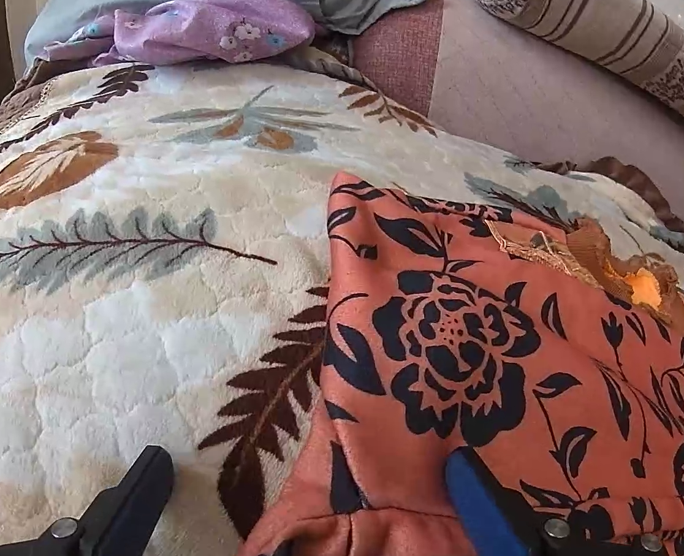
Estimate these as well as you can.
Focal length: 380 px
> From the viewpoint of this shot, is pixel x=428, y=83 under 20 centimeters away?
No
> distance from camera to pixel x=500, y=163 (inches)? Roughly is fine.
Close to 14 inches.
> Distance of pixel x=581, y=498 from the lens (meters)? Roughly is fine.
Roughly 0.10 meters from the viewpoint.
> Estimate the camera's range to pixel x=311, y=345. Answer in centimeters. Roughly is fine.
Maybe 15 centimeters.
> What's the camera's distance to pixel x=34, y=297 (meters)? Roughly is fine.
0.14 meters from the camera.
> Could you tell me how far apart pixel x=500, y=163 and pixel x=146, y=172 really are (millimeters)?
It's about 327 millimeters.
